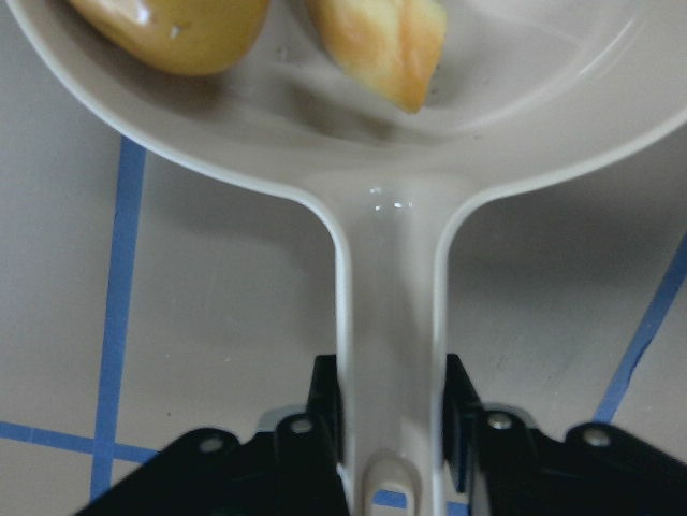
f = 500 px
the spot at column 209, row 390 depth ... 237 mm.
depth at the spot at column 508, row 46 ... 186 mm.
camera range to the spot at column 471, row 95 ... 191 mm.
